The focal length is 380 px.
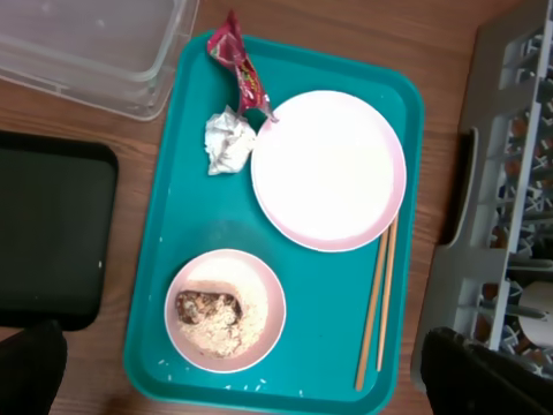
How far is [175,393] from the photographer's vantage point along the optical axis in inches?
15.05

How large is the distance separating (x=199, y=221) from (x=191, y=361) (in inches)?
5.73

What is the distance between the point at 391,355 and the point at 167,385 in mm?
255

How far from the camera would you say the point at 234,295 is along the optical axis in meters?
0.401

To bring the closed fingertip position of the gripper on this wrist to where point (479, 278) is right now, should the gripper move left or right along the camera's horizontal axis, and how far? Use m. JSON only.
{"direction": "right", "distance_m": 0.221}

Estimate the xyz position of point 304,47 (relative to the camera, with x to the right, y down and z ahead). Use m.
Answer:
(0.034, -0.198, 0.468)

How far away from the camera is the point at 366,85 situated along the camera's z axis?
18.83 inches

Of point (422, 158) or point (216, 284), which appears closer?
point (216, 284)

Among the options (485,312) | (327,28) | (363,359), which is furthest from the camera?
(327,28)

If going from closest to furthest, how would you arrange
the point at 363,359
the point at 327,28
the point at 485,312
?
the point at 485,312 → the point at 363,359 → the point at 327,28

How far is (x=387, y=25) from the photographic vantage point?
0.499 metres

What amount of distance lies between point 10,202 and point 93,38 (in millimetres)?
202

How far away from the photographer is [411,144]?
1.564 ft

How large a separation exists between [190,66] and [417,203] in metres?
0.322

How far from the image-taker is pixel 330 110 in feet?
1.485

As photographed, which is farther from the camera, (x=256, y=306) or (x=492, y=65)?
(x=492, y=65)

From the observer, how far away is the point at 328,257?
1.460 ft

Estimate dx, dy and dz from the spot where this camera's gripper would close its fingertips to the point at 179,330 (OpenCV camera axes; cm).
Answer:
(-9.1, 9.2, 28.1)

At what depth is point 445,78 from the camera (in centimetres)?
51.1

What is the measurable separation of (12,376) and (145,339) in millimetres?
347

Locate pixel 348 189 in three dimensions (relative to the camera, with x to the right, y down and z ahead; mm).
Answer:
(85, -21, 455)

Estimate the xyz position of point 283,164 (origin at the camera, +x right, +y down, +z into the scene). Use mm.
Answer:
(8, -50, 440)

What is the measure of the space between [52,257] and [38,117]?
154 millimetres

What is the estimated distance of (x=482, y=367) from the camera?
0.250ft

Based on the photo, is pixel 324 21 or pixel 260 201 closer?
pixel 260 201

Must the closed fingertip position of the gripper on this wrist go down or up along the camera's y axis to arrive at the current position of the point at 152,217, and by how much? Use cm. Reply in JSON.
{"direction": "up", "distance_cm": 2.3}

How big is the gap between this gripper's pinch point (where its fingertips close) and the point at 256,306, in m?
0.316
